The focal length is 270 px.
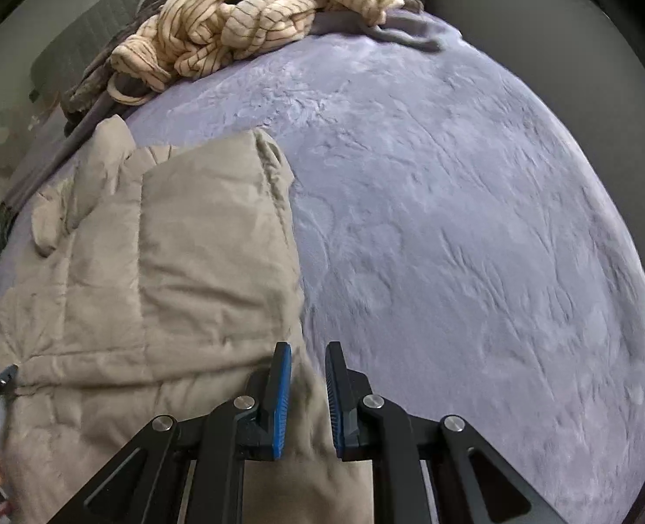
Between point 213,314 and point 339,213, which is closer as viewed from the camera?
point 213,314

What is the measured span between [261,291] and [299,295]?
25 millimetres

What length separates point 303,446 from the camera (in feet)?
0.353

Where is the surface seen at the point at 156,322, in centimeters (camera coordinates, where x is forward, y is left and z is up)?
(12.7, 9.2, -3.2)

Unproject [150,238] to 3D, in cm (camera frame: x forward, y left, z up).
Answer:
(14.7, 11.0, 1.7)

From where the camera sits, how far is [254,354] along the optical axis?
125mm

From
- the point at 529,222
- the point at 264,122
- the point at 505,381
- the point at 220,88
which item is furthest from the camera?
the point at 220,88

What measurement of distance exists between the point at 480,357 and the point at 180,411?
0.556ft

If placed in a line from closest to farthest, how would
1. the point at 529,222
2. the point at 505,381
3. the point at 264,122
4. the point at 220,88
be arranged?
the point at 505,381 → the point at 529,222 → the point at 264,122 → the point at 220,88

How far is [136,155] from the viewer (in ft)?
0.692

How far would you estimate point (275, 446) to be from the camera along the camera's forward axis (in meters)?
0.060

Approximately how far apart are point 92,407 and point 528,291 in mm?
305

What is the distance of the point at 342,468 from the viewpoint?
99mm

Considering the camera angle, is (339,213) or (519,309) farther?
(339,213)

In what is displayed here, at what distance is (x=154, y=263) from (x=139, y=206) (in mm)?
59

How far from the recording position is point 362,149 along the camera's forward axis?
0.665 feet

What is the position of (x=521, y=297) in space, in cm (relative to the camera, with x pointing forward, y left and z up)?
(13.7, -12.8, -2.0)

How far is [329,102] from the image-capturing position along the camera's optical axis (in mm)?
237

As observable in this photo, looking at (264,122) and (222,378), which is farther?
(264,122)

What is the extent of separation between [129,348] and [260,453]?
0.373 feet

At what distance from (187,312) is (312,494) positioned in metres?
0.114

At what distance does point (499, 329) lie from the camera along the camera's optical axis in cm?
13.3

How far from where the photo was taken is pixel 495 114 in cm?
19.8
